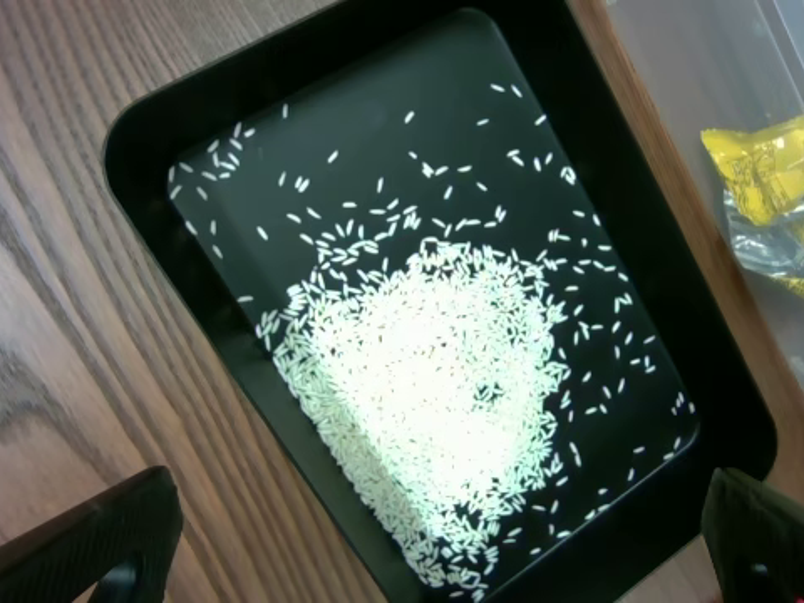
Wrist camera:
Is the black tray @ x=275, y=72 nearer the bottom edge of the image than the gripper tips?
No.
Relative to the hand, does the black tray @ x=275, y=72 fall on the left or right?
Looks like left.
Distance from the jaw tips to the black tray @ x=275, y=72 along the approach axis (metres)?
0.160 m or so.
